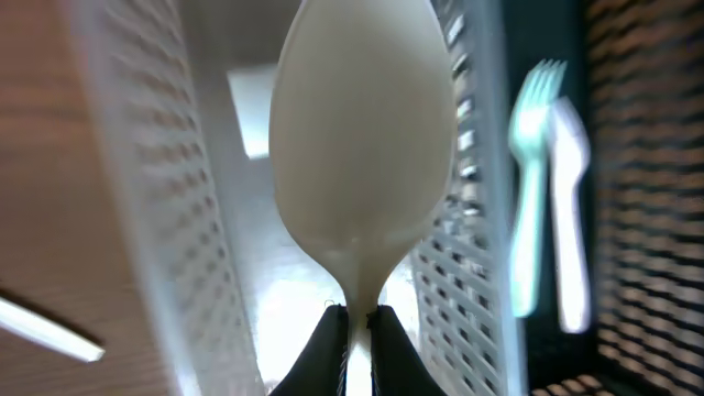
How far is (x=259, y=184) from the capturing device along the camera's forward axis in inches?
7.76

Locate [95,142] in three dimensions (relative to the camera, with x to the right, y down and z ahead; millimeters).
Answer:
(-131, -28, 178)

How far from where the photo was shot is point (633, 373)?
0.22 metres

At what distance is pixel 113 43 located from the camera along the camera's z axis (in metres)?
0.17

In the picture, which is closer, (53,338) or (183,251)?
(183,251)

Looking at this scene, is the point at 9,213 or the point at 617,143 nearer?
the point at 9,213

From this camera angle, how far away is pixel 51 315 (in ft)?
0.61

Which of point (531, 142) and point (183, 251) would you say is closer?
point (183, 251)

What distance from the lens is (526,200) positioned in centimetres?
22.6

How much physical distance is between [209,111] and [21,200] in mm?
101

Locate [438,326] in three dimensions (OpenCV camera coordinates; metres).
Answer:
(0.048, 0.073, 0.203)

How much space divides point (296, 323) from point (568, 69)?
0.23 meters

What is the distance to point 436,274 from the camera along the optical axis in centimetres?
19.2

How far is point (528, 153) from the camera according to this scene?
8.66 inches

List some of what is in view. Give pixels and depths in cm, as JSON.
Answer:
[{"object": "white handle", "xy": [45, 329], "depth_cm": 18.6}, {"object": "white container", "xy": [144, 198], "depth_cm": 11.3}]

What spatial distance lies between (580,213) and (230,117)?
22.5 centimetres

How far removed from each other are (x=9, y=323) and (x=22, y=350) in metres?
0.02

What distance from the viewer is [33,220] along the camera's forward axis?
0.18 m
